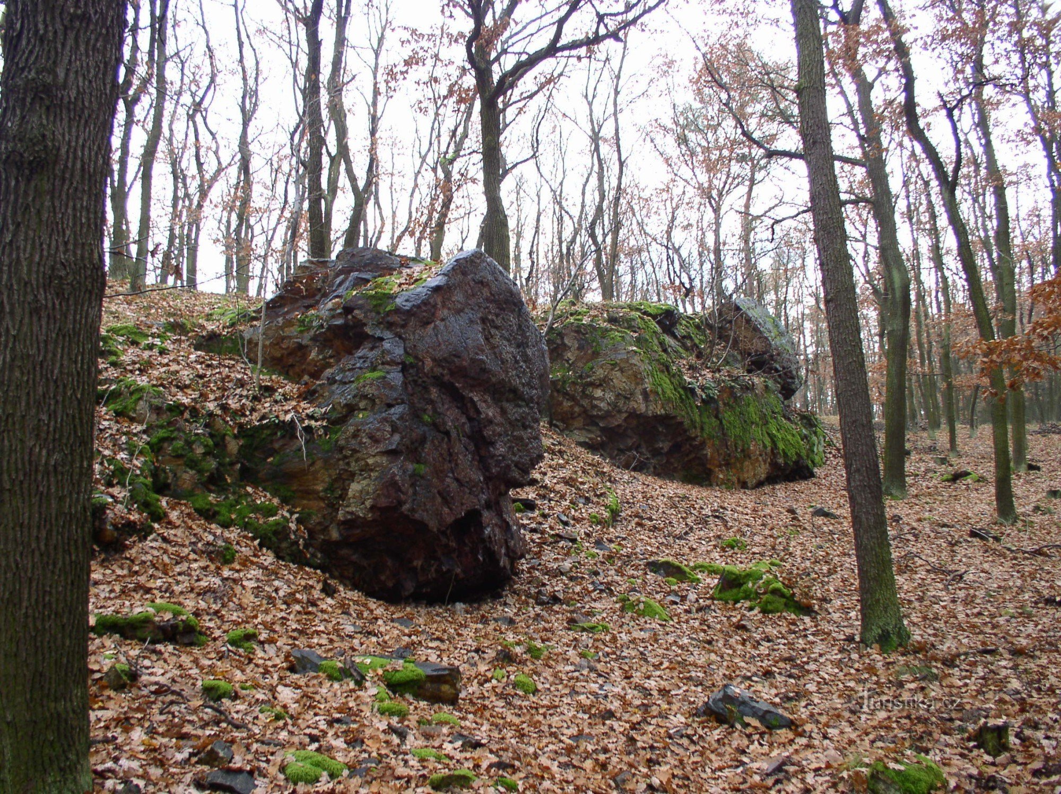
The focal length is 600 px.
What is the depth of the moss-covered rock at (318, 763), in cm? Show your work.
Endpoints: (295, 751), (342, 773)
True size: about 30.6 cm
Apparent size = sqrt((342 - 295)^2 + (773 - 751)^2) = 52 px
Depth = focal length * true size / apparent size = 600 * 30.6 / 52 = 353.1 cm
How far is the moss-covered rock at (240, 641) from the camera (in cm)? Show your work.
Endpoints: (226, 638), (258, 638)
True size: about 25.7 cm
Apparent size = 258 - 226 = 32 px
Depth = focal length * true size / apparent size = 600 * 25.7 / 32 = 481.9 cm
